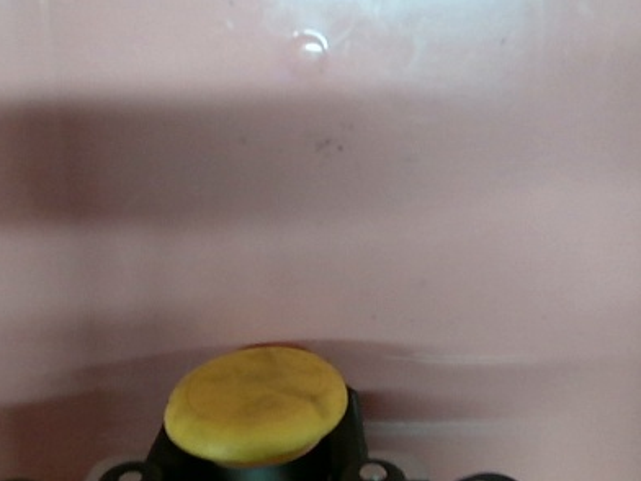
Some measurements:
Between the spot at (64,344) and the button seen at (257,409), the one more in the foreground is the button seen at (257,409).
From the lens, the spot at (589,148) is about 5.6 inches away.
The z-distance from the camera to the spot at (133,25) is 5.3 inches.
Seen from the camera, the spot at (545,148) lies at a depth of 5.6 inches.
